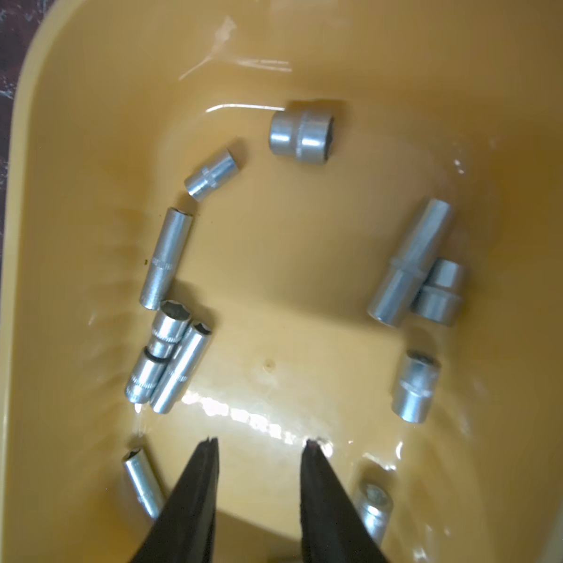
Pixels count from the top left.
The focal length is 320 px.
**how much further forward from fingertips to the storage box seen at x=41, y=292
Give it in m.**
0.035

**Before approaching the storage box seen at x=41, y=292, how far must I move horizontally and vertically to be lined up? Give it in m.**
left: 0.077 and up: 0.033

